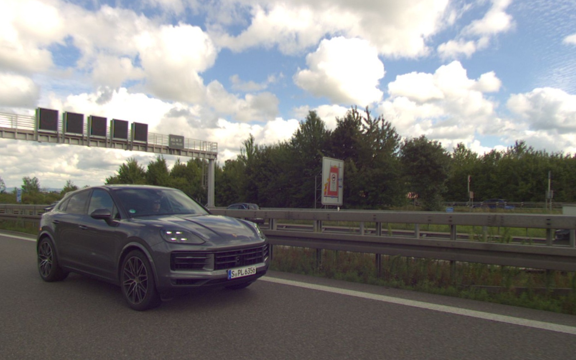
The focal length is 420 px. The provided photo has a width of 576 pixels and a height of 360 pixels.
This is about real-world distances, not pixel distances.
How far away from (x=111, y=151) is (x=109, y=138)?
1067 millimetres

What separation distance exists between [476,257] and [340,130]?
3291 cm

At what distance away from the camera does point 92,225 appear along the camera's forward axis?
686cm

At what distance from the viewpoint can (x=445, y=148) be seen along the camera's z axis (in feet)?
105

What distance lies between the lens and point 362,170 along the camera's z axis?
34380mm

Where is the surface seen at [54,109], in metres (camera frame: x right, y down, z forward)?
(-17.41, -5.07, 30.41)

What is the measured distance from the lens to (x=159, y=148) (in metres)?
38.1

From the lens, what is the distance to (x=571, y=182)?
4754 centimetres

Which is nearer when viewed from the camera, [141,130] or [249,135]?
[141,130]

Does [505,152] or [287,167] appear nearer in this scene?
[287,167]

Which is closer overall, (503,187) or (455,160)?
(455,160)

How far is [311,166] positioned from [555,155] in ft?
114

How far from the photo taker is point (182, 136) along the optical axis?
39.6 meters

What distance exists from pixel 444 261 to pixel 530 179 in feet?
161

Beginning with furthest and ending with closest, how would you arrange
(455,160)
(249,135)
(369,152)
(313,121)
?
(249,135)
(313,121)
(369,152)
(455,160)

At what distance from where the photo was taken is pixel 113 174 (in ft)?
229

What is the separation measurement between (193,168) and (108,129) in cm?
2711

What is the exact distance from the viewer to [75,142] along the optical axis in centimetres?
3209

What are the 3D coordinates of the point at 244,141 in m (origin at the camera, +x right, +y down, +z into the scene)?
(-5.29, -4.51, 50.78)

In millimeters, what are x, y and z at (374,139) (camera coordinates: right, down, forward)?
(7381, -3374, 35892)

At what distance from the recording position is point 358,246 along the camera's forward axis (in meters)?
7.58

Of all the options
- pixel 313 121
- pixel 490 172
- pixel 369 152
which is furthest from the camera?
pixel 490 172

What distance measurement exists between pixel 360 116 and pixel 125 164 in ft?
127
